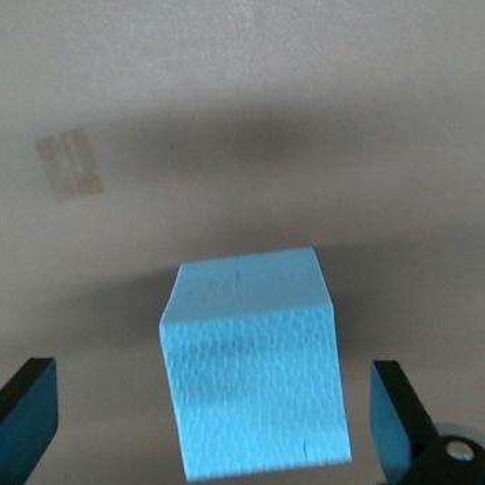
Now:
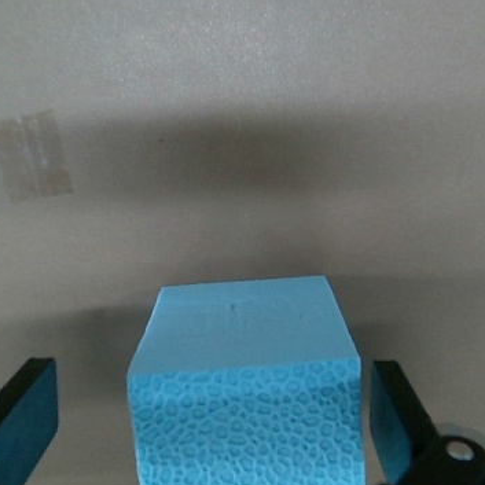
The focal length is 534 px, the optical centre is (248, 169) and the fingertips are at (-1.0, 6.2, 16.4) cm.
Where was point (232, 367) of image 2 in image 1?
[237, 317]
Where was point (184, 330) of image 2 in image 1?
[201, 293]
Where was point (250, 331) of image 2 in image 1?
[253, 289]
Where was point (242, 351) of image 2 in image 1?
[246, 303]
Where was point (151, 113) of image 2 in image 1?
[163, 122]
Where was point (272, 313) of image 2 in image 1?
[271, 275]
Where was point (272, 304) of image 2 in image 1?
[268, 271]
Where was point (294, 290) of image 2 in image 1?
[286, 260]
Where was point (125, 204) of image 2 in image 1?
[147, 198]
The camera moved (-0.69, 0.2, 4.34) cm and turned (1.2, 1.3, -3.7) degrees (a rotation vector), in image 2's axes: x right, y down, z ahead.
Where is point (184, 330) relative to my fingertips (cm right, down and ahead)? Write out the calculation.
In image 1: (201, 293)
Lens distortion: small
Corrected for the turn = (201, 293) rotated by (-1.2, -1.3, 3.7) degrees = (180, 301)
Disparity in y = 301 − 330 = -29 px
Pixels from centre = 301 − 169 = 132 px
Depth = (focal length × move down − pixels from centre × move ahead) / disparity = (534 × 0.2 − 132 × 4.34) / (-29) = (106.8 − 572.88) / (-29) = -466.08 / (-29) = 16.1 cm
Right of the camera = (x − centre x) × depth / focal length = (184 − 248) × 16.1 / 534 = -1.9 cm
Down from the camera = (y − centre y) × depth / focal length = (330 − 169) × 16.1 / 534 = 4.9 cm
From the fingertips = (right, down, depth) − fingertips = (-1.9, 4.9, 16.1) − (-1.0, 6.2, 16.4) = (-0.9, -1.3, -0.3) cm
Between the fingers? maybe
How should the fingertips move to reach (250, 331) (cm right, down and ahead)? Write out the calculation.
In image 1: (253, 289)
Lens distortion: small
Corrected for the turn = (253, 289) rotated by (-1.2, -1.3, 3.7) degrees = (233, 301)
Disparity in y = 301 − 331 = -30 px
Pixels from centre = 301 − 169 = 132 px
Depth = (focal length × move down − pixels from centre × move ahead) / disparity = (534 × 0.2 − 132 × 4.34) / (-30) = (106.8 − 572.88) / (-30) = -466.08 / (-30) = 15.5 cm
Right of the camera = (x − centre x) × depth / focal length = (250 − 248) × 15.5 / 534 = 0.1 cm
Down from the camera = (y − centre y) × depth / focal length = (331 − 169) × 15.5 / 534 = 4.7 cm
From the fingertips = (right, down, depth) − fingertips = (0.1, 4.7, 15.5) − (-1.0, 6.2, 16.4) = (1.1, -1.5, -0.9) cm
Between the fingers? maybe
